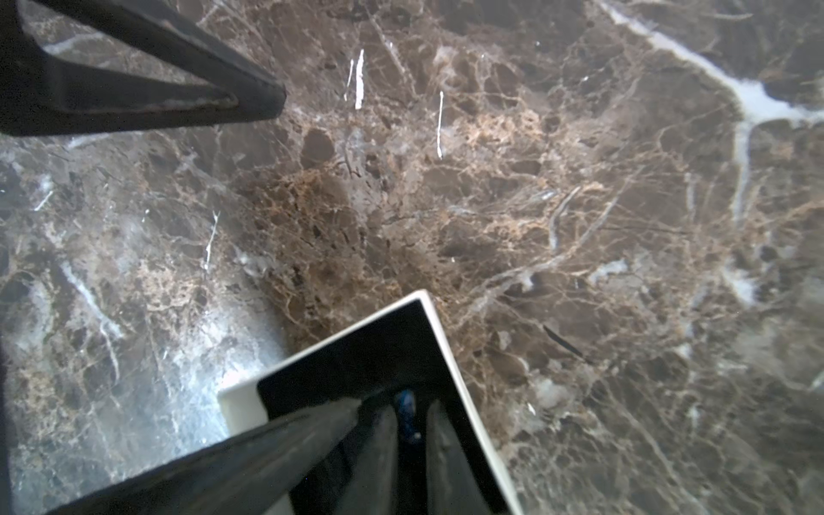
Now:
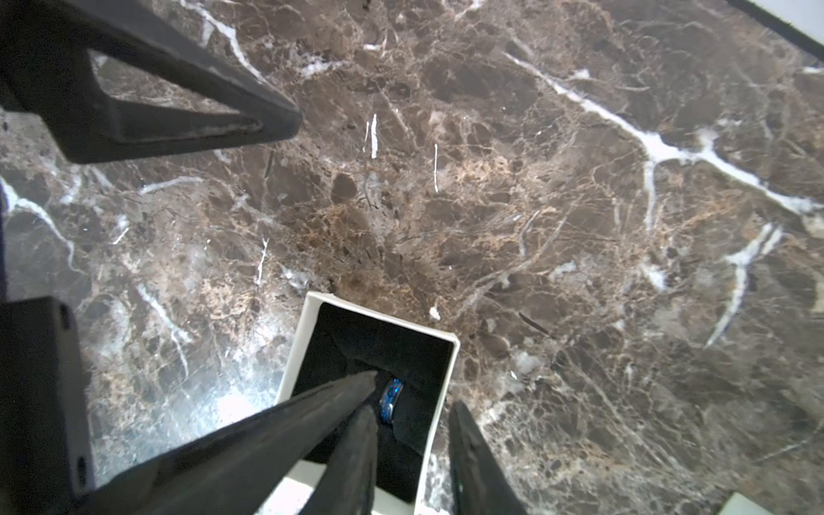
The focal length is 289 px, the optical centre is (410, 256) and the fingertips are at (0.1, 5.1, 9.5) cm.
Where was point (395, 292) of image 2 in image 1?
[378, 289]
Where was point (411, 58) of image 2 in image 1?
out of view
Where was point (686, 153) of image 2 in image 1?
[801, 111]
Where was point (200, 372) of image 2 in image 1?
[133, 376]
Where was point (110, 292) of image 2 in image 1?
[29, 270]
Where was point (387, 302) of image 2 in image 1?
[367, 301]
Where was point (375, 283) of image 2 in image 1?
[353, 276]
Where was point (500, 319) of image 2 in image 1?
[517, 333]
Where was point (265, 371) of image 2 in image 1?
[210, 380]
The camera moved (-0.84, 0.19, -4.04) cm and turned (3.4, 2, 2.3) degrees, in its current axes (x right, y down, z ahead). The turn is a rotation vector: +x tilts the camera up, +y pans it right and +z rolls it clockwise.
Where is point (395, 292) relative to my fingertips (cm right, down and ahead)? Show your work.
Same point in image 1: (378, 289)
Lens distortion: small
Without the rotation = (378, 289) rotated by (-3.4, -2, -2.3) degrees = (369, 308)
Disparity in x = 369 − 395 = -26 px
Pixels from centre = 369 − 410 = -41 px
Depth = (focal length × move right − pixels from centre × move ahead) / disparity = (289 × (-0.84) − (-41) × (-4.04)) / (-26) = (-242.76 − 165.64) / (-26) = -408.4 / (-26) = 15.7 cm
Right of the camera ≈ -0.8 cm
Down from the camera ≈ 1.8 cm
Offset = (right, down, depth) − fingertips = (-0.8, 1.8, 15.7) − (0.1, 5.1, 9.5) = (-0.9, -3.3, 6.2) cm
Would closing now pinch that exact spot? no
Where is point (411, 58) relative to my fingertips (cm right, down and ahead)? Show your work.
Same point in image 1: out of view, so can't triangulate
Estimated depth ≈ 17.9 cm
Right of the camera ≈ 0.1 cm
Down from the camera ≈ -11.4 cm
Offset = (right, down, depth) − fingertips = (0.1, -11.4, 17.9) − (0.1, 5.1, 9.5) = (0.0, -16.5, 8.4) cm
Would closing now pinch that exact spot? no
